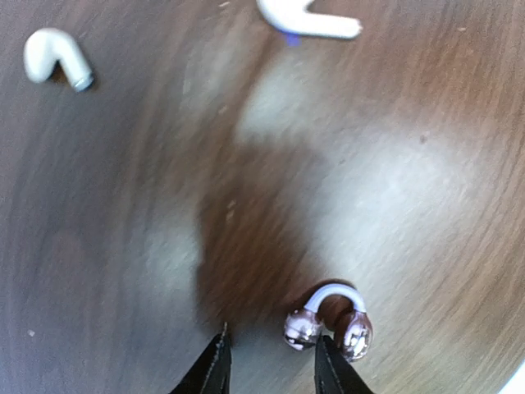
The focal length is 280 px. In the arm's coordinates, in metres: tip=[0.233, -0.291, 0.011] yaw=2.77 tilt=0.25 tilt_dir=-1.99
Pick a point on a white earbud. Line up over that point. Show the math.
White earbud: pixel (289, 16)
Spot straight below the gripper: (272, 343)
Gap right in the image ≈ 0.004 m
Gap up in the image ≈ 0.111 m
Image right, in the arm's axes = (cos(yaw), sin(yaw)) = (cos(2.77), sin(2.77)) = (-0.932, 0.363)
Image up, in the arm's axes = (-sin(yaw), cos(yaw)) = (-0.363, -0.932)
Move = gap right × image right + gap up × image up = 0.004 × (-0.932, 0.363) + 0.111 × (-0.363, -0.932) = (-0.044, -0.102) m
Target = tip + move = (0.233, -0.291) + (-0.044, -0.102) = (0.189, -0.393) m
Length of the move = √((-0.044)² + (-0.102)²) = 0.111 m
Already lined up (within 0.02 m)? 0.111 ≥ 0.02, so no
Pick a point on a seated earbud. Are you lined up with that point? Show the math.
Seated earbud: pixel (303, 326)
Spot straight below the gripper: (272, 343)
Gap right in the image ≈ 0.011 m
Gap up in the image ≈ 0.012 m
Image right, in the arm's axes = (cos(yaw), sin(yaw)) = (cos(2.77), sin(2.77)) = (-0.932, 0.363)
Image up, in the arm's axes = (-sin(yaw), cos(yaw)) = (-0.363, -0.932)
Move = gap right × image right + gap up × image up = 0.011 × (-0.932, 0.363) + 0.012 × (-0.363, -0.932) = (-0.015, -0.007) m
Target = tip + move = (0.233, -0.291) + (-0.015, -0.007) = (0.218, -0.298) m
Length of the move = √((-0.015)² + (-0.007)²) = 0.017 m
Lined up (within 0.02 m)? 0.017 < 0.02, so yes
